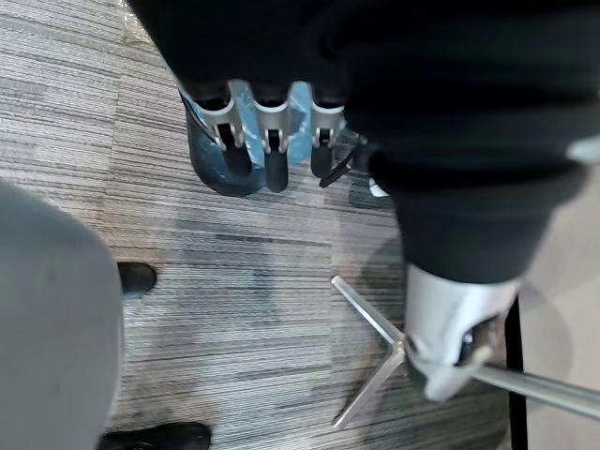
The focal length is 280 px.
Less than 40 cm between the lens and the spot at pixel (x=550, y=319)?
no
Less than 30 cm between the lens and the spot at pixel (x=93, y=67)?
no
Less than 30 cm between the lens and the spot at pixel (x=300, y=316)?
no
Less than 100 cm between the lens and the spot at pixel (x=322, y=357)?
yes
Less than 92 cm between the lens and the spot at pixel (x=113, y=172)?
yes
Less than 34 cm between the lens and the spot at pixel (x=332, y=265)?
no
